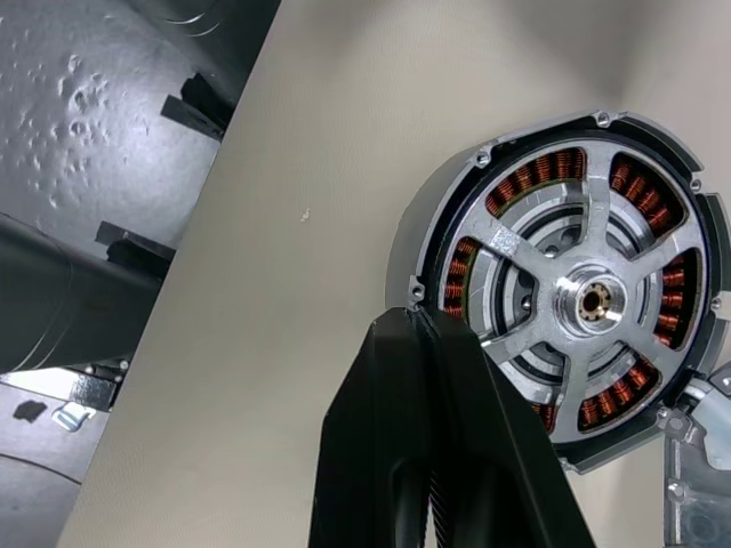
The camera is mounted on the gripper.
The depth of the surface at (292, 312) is 5 in.
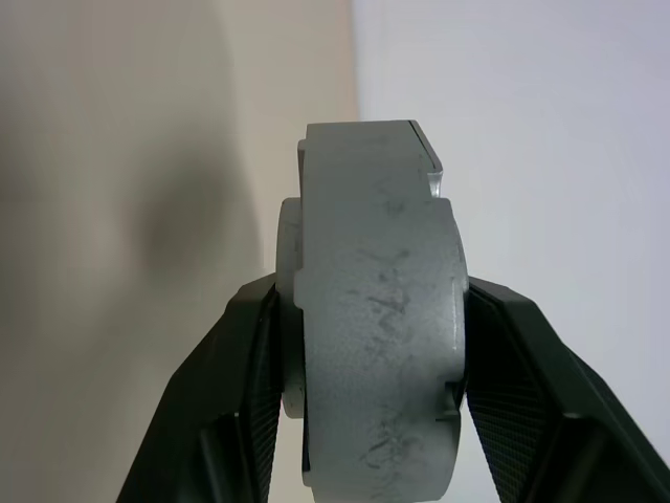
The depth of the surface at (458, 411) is 3 in.
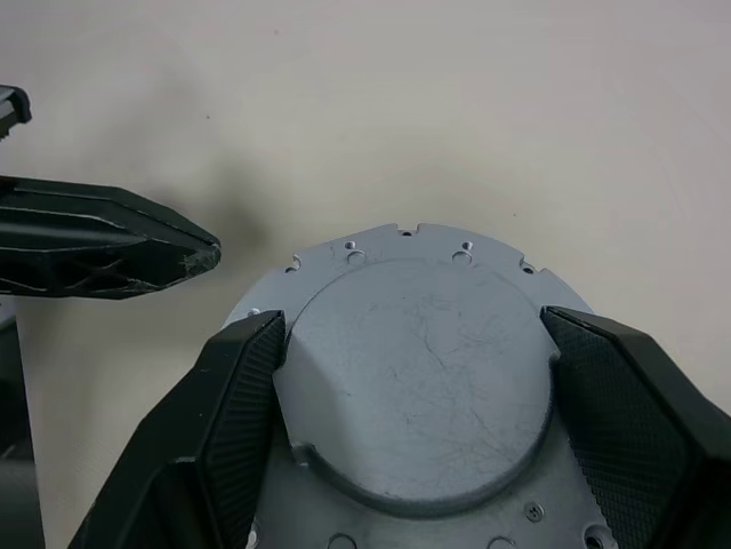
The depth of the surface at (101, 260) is 5 in.
